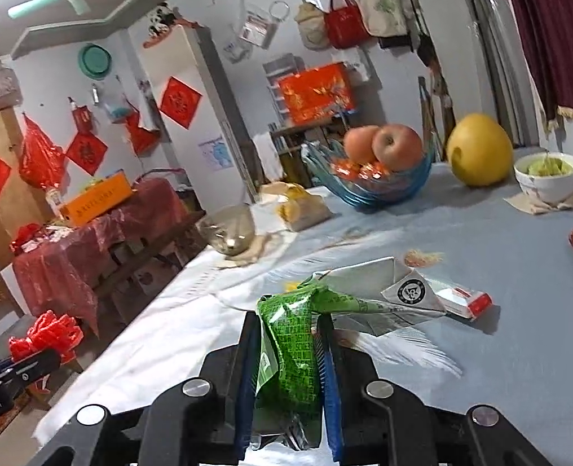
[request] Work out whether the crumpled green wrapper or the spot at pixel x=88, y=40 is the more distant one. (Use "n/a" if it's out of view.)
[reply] the spot at pixel x=88, y=40
